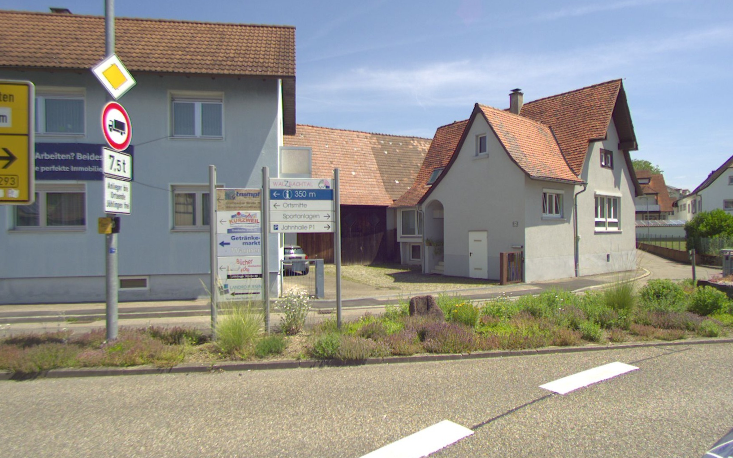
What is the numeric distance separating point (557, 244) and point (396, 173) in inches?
565

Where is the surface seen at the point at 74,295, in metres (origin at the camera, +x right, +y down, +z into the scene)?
(-8.22, 1.79, 12.45)

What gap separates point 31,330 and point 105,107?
20.3 ft

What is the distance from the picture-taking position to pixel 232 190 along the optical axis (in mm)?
6117

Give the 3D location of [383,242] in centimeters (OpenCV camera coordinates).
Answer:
(108, 83, 2864)

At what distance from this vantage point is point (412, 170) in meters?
32.0

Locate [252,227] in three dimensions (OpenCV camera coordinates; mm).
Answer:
(-1584, -14, 6173)

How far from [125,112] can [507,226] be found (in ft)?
50.5

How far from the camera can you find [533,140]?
65.5 ft

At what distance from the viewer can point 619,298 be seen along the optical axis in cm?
732

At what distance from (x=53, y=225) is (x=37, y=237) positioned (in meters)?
0.53

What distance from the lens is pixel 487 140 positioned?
62.6 feet

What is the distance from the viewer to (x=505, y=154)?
18340 mm

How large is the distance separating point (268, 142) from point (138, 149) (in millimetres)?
3651

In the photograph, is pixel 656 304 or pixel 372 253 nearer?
pixel 656 304

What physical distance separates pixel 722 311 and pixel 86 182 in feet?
48.7

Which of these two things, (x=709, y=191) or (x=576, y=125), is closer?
(x=576, y=125)

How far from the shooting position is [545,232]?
18.3m

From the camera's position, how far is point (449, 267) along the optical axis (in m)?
21.1

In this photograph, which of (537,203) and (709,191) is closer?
(537,203)

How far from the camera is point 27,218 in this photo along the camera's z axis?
1267 centimetres

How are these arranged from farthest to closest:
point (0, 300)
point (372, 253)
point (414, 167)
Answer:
1. point (414, 167)
2. point (372, 253)
3. point (0, 300)

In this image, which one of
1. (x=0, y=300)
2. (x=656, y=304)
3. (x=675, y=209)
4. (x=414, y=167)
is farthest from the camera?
(x=675, y=209)
